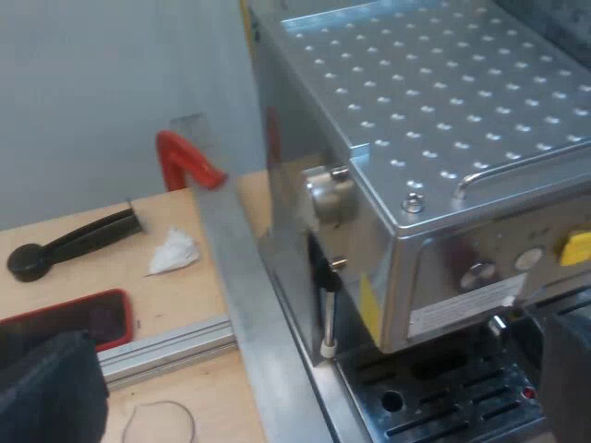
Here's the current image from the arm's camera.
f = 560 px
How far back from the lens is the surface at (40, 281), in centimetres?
around 65.1 centimetres
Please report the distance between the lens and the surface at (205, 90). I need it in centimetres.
around 79.8 centimetres
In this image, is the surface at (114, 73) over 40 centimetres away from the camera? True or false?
true
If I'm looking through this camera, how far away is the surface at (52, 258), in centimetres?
around 65.5 centimetres
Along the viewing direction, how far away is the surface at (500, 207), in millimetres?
around 257 millimetres
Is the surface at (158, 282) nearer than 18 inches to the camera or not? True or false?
false
